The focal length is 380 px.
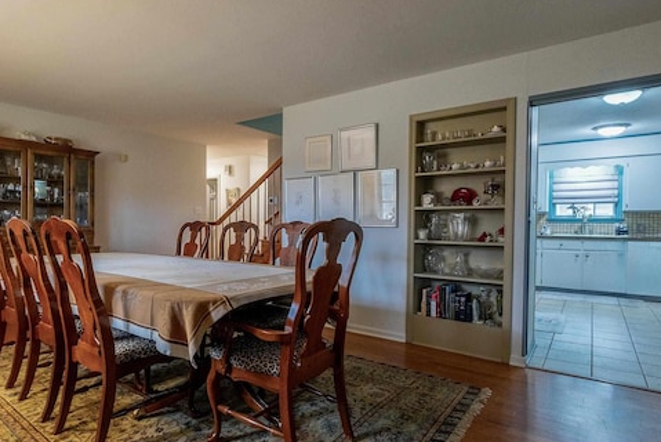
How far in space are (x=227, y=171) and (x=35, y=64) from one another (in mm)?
4977

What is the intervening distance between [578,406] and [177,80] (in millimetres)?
3794

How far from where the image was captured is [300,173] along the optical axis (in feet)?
13.4

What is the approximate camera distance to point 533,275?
308 centimetres

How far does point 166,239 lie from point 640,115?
20.6 feet

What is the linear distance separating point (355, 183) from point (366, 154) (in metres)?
0.29

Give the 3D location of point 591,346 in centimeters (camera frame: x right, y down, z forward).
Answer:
(220, 107, 337)

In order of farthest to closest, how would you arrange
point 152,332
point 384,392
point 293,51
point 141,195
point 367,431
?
1. point 141,195
2. point 293,51
3. point 384,392
4. point 367,431
5. point 152,332

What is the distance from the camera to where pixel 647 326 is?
4030mm

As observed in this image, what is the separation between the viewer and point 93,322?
1593 mm

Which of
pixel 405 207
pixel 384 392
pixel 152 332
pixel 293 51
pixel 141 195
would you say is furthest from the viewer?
pixel 141 195

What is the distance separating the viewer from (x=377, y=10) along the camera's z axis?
7.56 ft

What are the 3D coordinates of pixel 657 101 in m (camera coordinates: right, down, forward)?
(3.28, -1.19, 4.09)

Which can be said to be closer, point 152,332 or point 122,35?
point 152,332

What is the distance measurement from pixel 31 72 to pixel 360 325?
3.65 metres

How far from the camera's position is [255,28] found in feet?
8.17

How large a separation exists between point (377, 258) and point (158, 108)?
9.60 feet

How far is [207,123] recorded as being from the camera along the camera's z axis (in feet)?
16.0

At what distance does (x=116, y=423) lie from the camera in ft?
6.05

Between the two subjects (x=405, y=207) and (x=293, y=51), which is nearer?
(x=293, y=51)

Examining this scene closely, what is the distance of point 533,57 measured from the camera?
2903mm

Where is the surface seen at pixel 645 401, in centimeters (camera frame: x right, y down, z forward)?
(184, 106, 234)

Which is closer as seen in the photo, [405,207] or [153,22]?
[153,22]
